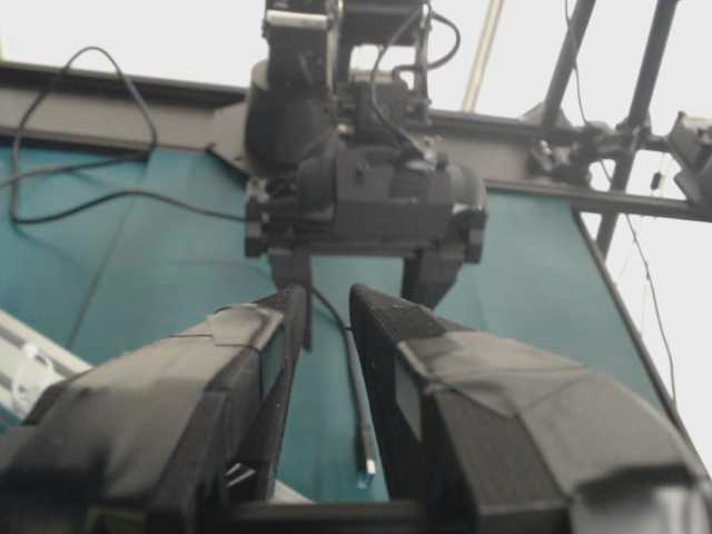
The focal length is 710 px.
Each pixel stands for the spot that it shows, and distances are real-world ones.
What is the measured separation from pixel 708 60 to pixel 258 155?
1031 millimetres

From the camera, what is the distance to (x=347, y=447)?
0.496 meters

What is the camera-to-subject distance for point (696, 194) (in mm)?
813

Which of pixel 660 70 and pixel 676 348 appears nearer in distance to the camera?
pixel 676 348

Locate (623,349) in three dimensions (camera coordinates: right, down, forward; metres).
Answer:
(0.244, 0.076, 0.616)

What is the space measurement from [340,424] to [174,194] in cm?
31.9

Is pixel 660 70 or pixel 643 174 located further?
pixel 643 174

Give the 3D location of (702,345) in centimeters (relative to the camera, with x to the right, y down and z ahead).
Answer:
(32.6, 7.5, 64.0)

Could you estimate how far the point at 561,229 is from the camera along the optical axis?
0.754 m

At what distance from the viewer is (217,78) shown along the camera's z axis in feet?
4.538

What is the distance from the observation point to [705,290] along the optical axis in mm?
706

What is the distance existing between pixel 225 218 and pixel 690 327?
1.484 ft

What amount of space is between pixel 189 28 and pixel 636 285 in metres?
0.960

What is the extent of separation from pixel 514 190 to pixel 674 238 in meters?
0.180

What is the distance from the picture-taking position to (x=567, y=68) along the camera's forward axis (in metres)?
0.866

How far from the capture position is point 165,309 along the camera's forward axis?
1.900 ft

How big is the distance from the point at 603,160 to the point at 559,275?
0.797 feet

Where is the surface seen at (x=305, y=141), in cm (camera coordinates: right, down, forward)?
(-3.9, -12.5, 73.3)

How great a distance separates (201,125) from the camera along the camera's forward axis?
83.0 centimetres

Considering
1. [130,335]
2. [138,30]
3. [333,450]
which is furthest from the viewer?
[138,30]

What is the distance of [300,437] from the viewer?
0.497m

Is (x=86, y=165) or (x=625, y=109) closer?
(x=86, y=165)

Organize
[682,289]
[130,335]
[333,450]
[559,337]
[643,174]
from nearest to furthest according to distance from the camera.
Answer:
[333,450], [130,335], [559,337], [682,289], [643,174]
